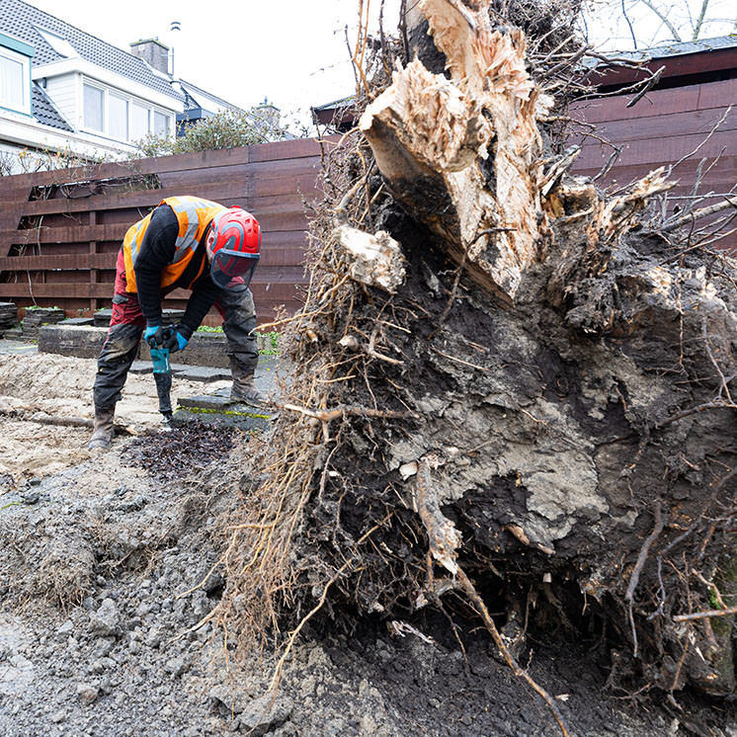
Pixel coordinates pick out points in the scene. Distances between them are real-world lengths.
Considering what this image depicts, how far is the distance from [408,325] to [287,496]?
670 millimetres

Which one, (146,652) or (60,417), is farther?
(60,417)

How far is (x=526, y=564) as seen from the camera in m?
1.71

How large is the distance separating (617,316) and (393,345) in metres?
0.64

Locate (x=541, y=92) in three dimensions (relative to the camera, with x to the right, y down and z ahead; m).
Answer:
(0.62, -0.98, 1.91)

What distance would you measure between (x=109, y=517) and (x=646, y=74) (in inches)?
247

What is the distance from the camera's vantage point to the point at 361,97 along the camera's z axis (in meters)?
1.87

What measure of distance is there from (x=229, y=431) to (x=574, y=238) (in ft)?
10.1

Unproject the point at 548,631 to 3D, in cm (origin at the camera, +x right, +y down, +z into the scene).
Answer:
(64, 94, 191)

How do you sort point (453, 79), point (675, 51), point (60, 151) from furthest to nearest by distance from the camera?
1. point (60, 151)
2. point (675, 51)
3. point (453, 79)

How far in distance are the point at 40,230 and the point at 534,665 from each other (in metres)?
10.2

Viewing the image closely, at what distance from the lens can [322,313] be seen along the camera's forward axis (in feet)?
5.57

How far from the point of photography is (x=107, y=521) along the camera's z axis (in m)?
2.44

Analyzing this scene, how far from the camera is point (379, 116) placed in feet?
4.09

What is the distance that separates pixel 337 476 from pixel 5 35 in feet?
60.4

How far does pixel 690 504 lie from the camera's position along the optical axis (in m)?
1.55

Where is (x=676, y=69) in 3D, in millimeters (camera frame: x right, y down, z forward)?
(3250, -3156, 5656)

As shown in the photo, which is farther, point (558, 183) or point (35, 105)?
point (35, 105)

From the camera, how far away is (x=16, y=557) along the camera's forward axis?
7.41ft

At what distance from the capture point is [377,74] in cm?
188

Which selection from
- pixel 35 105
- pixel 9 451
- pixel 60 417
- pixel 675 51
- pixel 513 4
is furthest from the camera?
pixel 35 105

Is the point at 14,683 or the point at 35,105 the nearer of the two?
the point at 14,683

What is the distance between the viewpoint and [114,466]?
3.28 meters
